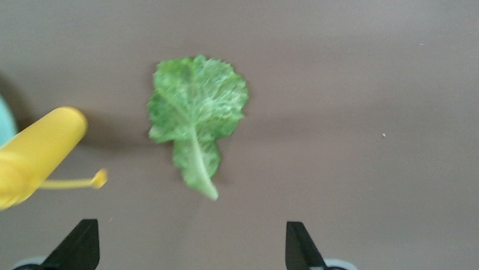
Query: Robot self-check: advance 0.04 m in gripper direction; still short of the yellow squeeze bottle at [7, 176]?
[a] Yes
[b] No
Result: a
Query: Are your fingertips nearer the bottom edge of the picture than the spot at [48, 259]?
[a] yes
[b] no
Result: b
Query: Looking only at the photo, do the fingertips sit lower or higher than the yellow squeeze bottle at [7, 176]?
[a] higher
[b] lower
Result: b
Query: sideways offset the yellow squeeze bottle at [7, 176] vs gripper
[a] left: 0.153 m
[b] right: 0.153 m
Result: a
